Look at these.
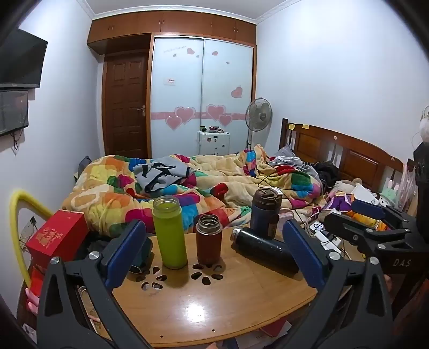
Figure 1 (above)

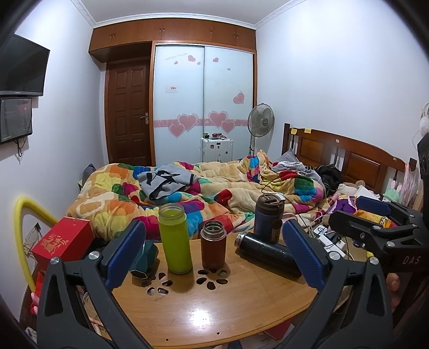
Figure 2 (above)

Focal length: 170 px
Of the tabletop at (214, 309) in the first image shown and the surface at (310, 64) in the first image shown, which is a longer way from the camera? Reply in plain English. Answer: Seen from the camera, of the tabletop at (214, 309) in the first image shown and the surface at (310, 64) in the first image shown the further one is the surface at (310, 64) in the first image shown.
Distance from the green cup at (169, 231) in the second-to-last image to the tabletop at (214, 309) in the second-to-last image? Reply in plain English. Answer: The green cup at (169, 231) in the second-to-last image lies at a distance from the tabletop at (214, 309) in the second-to-last image of about 19.0 cm.
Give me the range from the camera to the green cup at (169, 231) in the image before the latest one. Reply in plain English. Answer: Measured from the camera, the green cup at (169, 231) in the image before the latest one is 30.8 cm away.
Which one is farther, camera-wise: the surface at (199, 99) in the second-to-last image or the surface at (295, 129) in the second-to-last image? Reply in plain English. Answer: Given the surface at (199, 99) in the second-to-last image and the surface at (295, 129) in the second-to-last image, the farther one from the lens is the surface at (199, 99) in the second-to-last image.
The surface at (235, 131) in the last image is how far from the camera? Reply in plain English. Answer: Seen from the camera, the surface at (235, 131) in the last image lies at a depth of 241.1 cm.
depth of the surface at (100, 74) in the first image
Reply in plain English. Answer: The distance between the camera and the surface at (100, 74) in the first image comes out to 191.7 cm.
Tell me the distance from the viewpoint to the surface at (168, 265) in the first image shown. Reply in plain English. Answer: The range from the camera to the surface at (168, 265) in the first image shown is 34.2 cm.
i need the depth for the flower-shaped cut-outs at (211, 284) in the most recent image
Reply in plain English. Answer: Relative to the camera, the flower-shaped cut-outs at (211, 284) in the most recent image sits at a depth of 32.6 cm.
